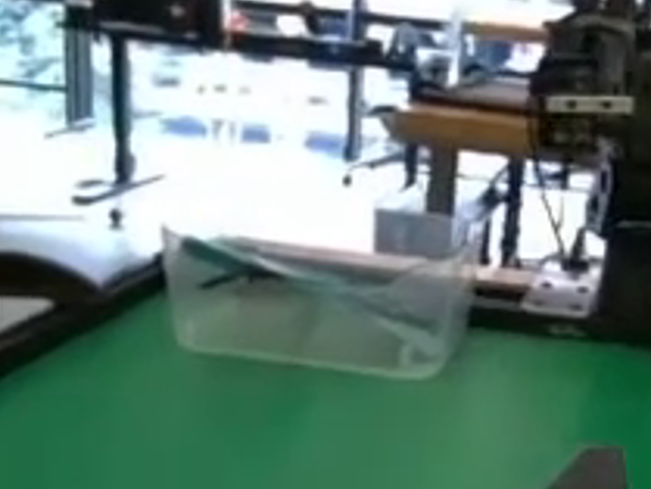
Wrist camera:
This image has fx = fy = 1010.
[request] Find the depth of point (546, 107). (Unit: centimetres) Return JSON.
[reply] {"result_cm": 58.7}
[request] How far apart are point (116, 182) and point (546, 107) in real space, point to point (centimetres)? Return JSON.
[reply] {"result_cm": 409.5}
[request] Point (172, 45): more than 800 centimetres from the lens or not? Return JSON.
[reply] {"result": false}
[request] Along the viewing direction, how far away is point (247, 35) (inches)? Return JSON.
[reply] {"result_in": 169.9}
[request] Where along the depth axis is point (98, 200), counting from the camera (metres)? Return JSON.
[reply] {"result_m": 4.504}
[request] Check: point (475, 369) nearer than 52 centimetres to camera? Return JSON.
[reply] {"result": false}
